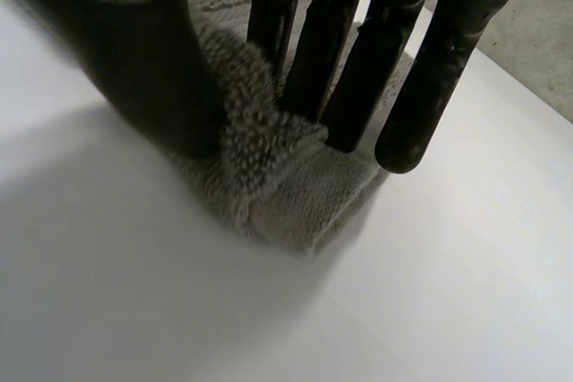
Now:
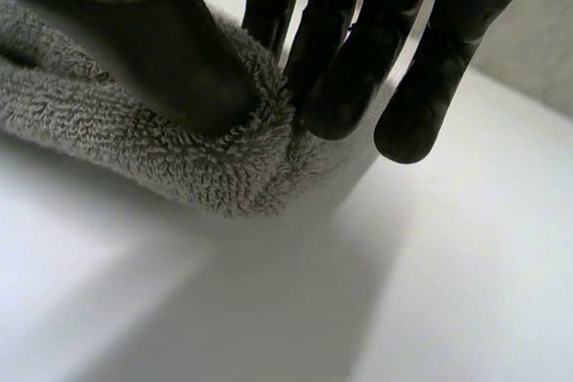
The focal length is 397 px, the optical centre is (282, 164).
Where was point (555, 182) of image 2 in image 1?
[484, 131]
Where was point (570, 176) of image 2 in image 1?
[500, 128]
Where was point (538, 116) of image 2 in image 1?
[483, 68]
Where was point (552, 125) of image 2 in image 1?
[494, 79]
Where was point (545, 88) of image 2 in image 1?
[495, 41]
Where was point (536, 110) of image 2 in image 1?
[482, 62]
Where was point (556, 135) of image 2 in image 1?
[496, 89]
